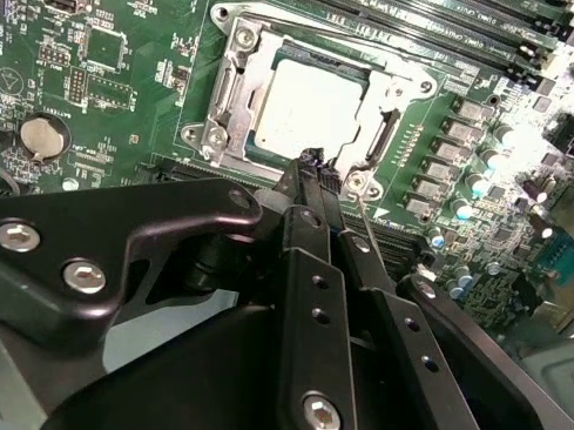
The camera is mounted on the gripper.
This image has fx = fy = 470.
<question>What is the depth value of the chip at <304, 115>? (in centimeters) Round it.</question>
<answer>21 cm</answer>
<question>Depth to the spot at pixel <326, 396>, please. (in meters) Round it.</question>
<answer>0.07 m</answer>
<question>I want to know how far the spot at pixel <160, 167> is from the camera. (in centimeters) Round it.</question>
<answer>22 cm</answer>
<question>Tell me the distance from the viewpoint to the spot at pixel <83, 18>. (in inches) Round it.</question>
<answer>8 in</answer>
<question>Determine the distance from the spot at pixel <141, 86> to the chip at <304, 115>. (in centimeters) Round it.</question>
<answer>8 cm</answer>
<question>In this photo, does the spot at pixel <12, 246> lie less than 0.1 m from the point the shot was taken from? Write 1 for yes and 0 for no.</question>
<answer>1</answer>
